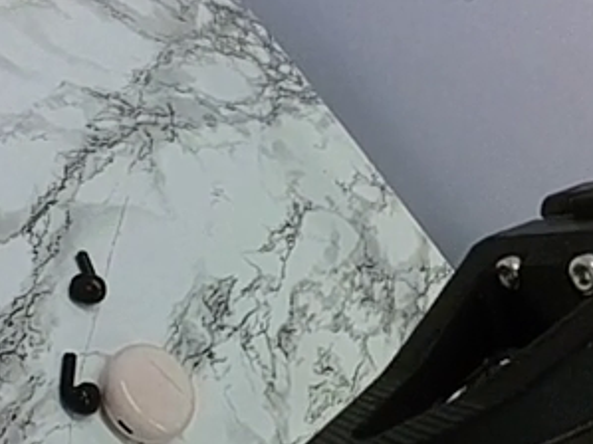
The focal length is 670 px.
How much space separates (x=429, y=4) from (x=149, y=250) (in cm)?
42.2

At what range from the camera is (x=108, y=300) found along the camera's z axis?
33.8 centimetres

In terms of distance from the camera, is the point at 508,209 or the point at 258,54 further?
the point at 508,209

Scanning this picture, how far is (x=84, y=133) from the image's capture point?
1.283 feet

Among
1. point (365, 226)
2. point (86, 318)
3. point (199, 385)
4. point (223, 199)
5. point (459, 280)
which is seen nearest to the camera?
point (459, 280)

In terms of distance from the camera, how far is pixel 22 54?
38.5cm

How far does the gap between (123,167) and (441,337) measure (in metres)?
0.318

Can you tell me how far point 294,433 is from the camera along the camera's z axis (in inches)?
15.10

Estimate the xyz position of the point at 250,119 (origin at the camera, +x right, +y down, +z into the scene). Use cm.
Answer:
(-3.8, -8.4, 54.7)

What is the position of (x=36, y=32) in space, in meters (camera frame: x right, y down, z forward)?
(-0.170, -0.124, 0.404)

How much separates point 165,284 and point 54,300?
77 mm

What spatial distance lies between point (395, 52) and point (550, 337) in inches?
24.59

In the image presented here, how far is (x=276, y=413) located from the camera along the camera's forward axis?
0.383 m

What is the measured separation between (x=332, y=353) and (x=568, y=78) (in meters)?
0.382

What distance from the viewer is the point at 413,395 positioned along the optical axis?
0.361 ft

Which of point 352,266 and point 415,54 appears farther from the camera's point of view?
point 415,54

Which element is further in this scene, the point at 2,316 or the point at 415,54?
the point at 415,54

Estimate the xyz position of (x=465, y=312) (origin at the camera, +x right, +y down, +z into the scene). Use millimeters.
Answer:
(32, 17, 125)

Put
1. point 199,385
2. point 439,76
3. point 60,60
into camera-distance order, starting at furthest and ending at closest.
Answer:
point 439,76 → point 60,60 → point 199,385

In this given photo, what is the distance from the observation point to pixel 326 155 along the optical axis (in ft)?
2.016

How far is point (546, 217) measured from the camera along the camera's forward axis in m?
0.146

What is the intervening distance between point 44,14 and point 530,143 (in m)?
0.483

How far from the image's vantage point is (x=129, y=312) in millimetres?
345
